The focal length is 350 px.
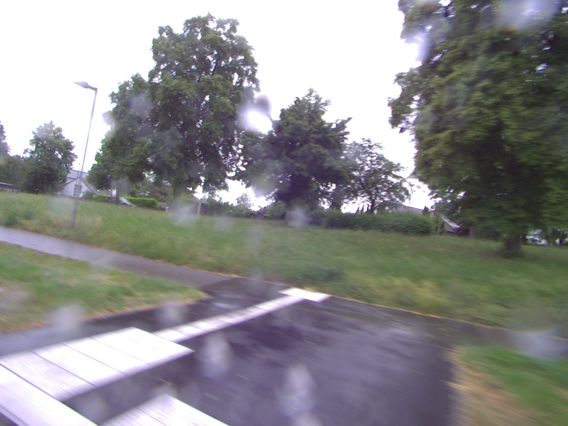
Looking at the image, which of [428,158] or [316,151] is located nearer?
[428,158]

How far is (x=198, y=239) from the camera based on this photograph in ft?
35.8

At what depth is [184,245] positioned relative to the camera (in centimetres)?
1026

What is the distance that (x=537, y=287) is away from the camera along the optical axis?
839 cm

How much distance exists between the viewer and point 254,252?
9485 mm

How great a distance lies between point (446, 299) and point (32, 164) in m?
49.4

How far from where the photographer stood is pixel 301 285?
27.9ft

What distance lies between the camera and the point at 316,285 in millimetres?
8393

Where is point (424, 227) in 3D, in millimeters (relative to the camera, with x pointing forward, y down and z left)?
(21203, 859, -8293)

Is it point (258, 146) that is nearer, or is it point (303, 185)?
point (258, 146)

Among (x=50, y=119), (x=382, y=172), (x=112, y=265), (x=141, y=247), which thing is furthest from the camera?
(x=50, y=119)

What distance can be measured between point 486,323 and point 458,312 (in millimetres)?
524

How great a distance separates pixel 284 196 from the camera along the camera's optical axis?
20.2m

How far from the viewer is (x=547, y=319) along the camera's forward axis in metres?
7.04

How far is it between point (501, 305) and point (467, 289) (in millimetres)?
735

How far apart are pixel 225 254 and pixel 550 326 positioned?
7253mm

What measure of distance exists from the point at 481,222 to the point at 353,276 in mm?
6908

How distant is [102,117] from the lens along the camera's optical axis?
26.5 meters

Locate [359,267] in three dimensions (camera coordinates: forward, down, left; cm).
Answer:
(940, 140, -199)

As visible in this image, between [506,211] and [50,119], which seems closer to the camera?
[506,211]

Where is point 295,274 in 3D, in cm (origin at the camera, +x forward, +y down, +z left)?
(872, 147, -28)

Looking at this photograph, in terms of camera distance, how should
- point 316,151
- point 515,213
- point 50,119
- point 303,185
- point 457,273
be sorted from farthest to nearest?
point 50,119, point 303,185, point 316,151, point 515,213, point 457,273

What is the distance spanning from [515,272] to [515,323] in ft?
12.8
